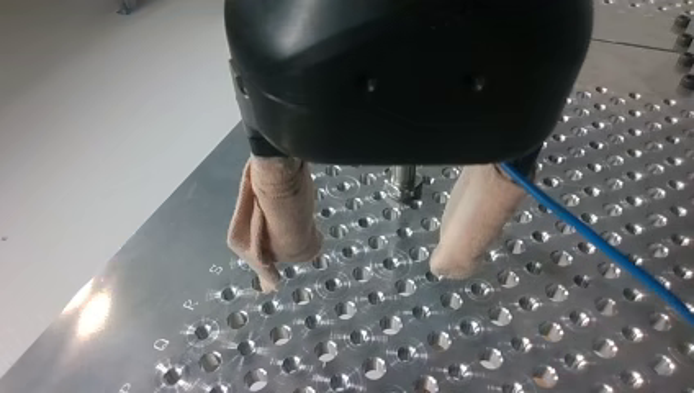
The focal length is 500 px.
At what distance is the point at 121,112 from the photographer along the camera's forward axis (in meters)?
1.50

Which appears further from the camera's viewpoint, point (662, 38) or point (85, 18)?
point (85, 18)

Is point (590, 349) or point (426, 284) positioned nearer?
point (590, 349)

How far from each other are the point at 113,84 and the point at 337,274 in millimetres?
1648

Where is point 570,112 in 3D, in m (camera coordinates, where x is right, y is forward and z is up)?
(0.132, 0.303, 0.060)

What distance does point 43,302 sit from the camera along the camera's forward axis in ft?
3.34

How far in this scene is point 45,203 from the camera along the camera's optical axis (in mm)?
1230

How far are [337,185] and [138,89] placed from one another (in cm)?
153.6

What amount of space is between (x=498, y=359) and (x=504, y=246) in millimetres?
58

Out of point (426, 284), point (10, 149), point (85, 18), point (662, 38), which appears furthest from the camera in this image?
point (85, 18)

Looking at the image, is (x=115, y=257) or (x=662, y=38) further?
(x=662, y=38)

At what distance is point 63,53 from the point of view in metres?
1.76

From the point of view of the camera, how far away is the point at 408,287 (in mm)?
217

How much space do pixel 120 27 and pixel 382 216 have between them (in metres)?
2.00

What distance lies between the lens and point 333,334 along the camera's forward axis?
201mm

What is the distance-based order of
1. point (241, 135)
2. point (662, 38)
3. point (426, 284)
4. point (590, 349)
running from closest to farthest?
point (590, 349), point (426, 284), point (241, 135), point (662, 38)

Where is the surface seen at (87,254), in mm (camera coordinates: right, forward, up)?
(-588, 1108, -95)

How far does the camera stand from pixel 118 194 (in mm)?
1247

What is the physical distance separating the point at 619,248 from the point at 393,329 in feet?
0.37

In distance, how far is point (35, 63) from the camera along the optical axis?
172.2 centimetres

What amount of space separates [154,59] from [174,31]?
0.654ft

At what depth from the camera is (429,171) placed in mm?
267

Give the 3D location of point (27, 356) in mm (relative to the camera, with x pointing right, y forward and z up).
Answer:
(-129, 197, -57)
